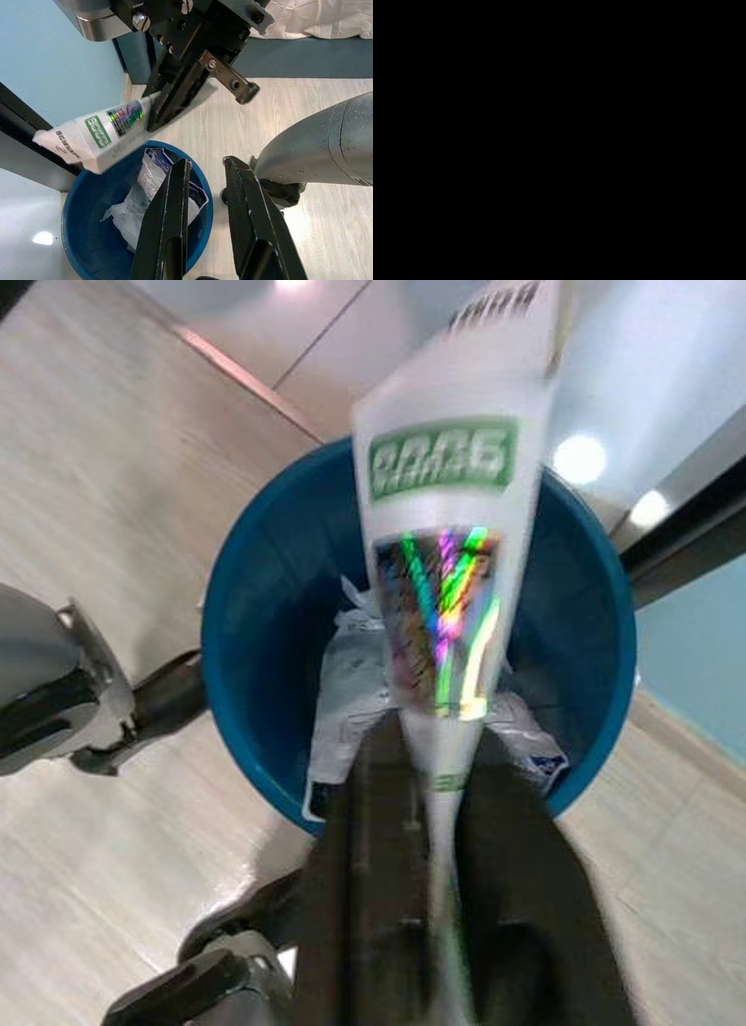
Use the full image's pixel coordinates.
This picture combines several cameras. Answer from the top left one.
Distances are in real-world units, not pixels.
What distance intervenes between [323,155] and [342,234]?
1.871ft

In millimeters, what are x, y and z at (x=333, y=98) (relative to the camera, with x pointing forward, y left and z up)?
(898, -551, 155)

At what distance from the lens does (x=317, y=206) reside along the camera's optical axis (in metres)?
0.711

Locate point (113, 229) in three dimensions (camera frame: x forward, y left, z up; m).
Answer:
(0.617, 0.196, -0.234)

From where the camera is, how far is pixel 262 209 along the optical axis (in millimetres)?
73

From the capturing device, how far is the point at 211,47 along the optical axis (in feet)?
0.524

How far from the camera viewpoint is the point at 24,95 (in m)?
0.358

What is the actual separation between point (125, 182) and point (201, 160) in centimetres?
28.8

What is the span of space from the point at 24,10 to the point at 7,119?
0.177m

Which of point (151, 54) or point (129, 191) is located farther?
point (151, 54)

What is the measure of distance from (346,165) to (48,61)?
1.581ft

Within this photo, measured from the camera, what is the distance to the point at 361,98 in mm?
226

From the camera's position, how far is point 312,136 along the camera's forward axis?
0.268 metres

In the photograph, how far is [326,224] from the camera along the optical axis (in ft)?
2.265

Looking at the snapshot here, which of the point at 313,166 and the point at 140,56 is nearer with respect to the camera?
the point at 313,166

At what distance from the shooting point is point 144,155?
0.515 m

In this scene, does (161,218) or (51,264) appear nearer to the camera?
(161,218)
